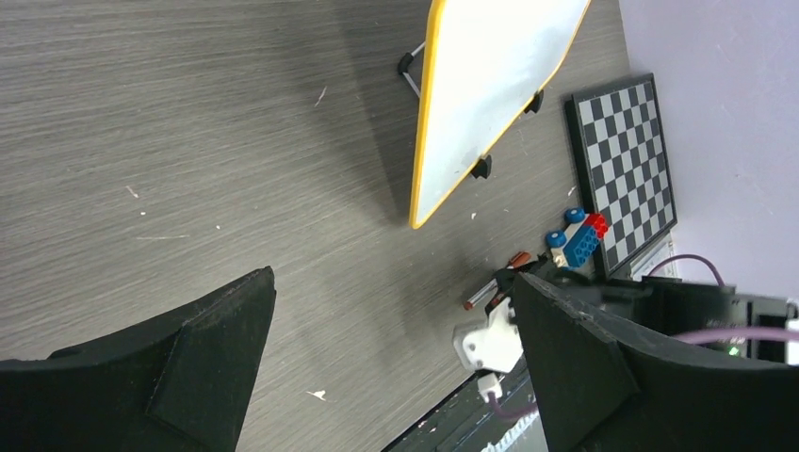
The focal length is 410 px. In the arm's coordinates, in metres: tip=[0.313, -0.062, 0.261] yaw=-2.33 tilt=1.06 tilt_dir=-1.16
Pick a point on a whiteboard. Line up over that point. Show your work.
Whiteboard: at (497, 41)
Spot straight below the gripper: (230, 263)
Gap right in the image ≈ 0.154 m
Gap up in the image ≈ 0.172 m
Image right, in the arm's axes = (cos(yaw), sin(yaw)) = (cos(-2.33), sin(-2.33)) = (-0.688, -0.725)
Image up, in the arm's axes = (-sin(yaw), cos(yaw)) = (0.725, -0.688)
Move = gap right × image right + gap up × image up = 0.154 × (-0.688, -0.725) + 0.172 × (0.725, -0.688) = (0.019, -0.230) m
Target = tip + move = (0.313, -0.062) + (0.019, -0.230) = (0.332, -0.292) m
Distance to move = √(0.019² + (-0.230)²) = 0.231 m
Lined up before the move (within 0.02 m)? 0.231 ≥ 0.02, so no
